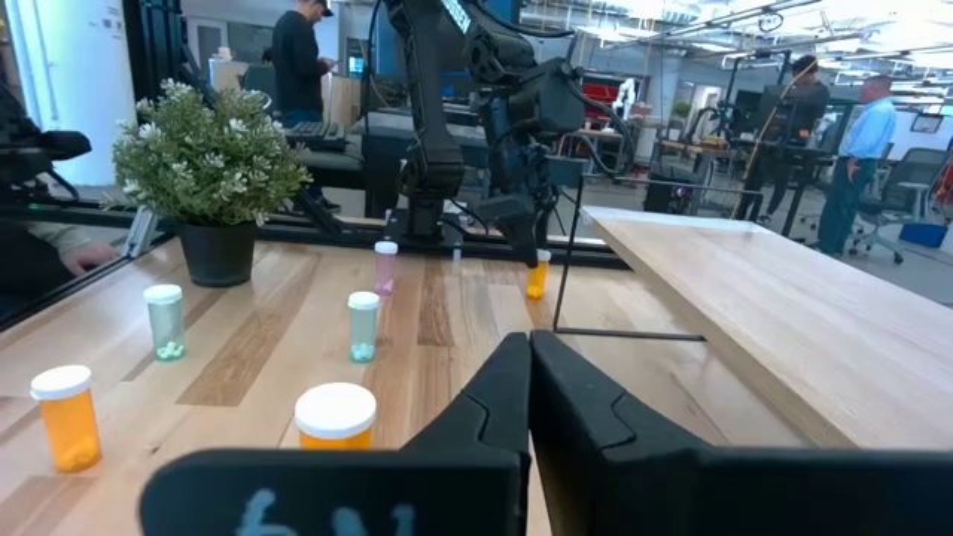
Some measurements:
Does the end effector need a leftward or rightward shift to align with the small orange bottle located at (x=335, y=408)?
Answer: left
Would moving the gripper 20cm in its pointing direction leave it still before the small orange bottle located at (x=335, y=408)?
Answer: No
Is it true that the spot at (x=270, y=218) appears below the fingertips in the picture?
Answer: No
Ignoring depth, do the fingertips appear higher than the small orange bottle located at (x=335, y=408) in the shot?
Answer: Yes
